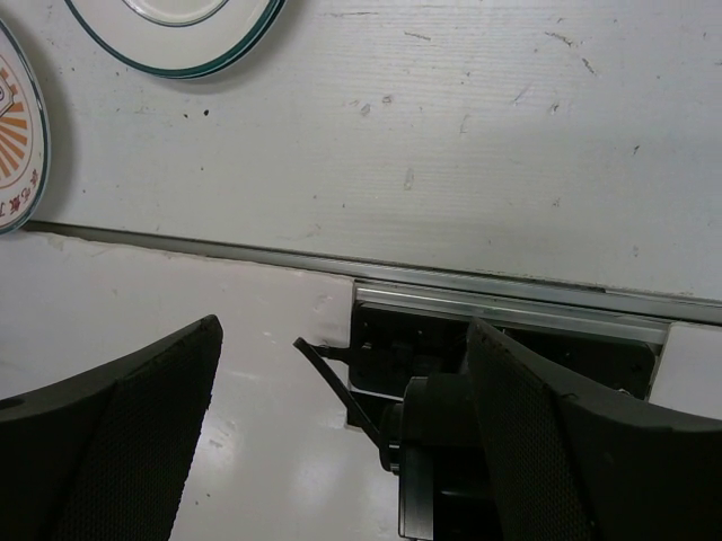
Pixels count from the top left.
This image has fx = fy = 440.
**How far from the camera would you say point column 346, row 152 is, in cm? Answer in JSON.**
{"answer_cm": 29.6}

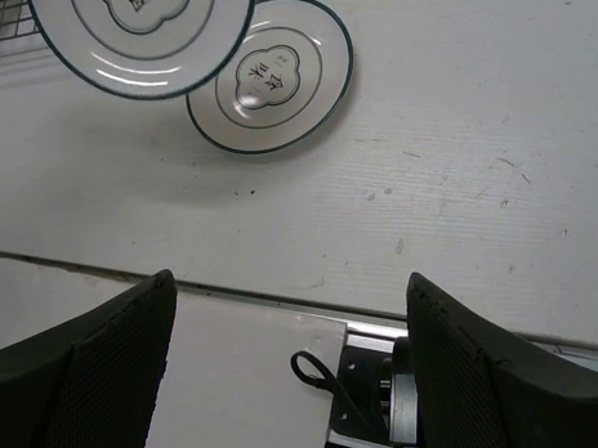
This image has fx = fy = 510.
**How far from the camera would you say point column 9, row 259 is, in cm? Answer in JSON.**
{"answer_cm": 56.9}

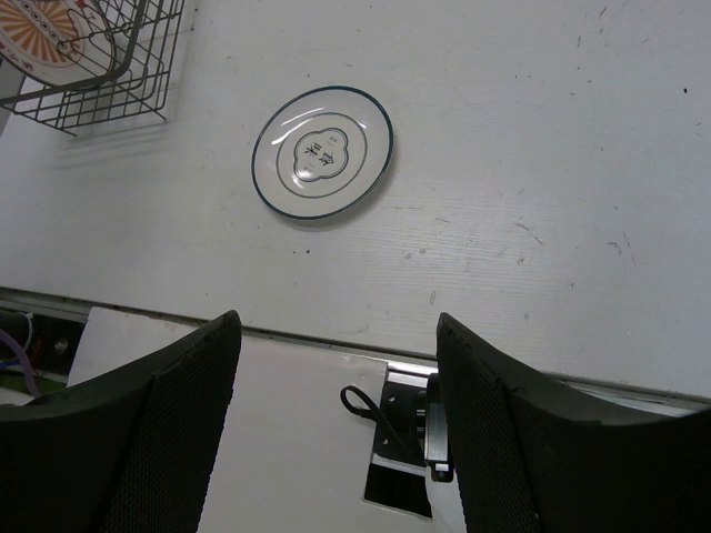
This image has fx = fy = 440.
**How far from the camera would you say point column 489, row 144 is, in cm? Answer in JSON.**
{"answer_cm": 47.4}

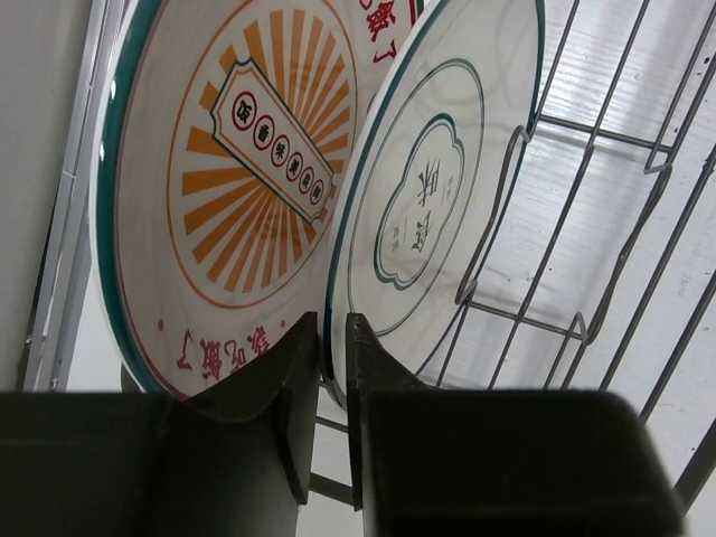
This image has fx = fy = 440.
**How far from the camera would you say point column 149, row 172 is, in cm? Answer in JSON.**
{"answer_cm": 10.9}

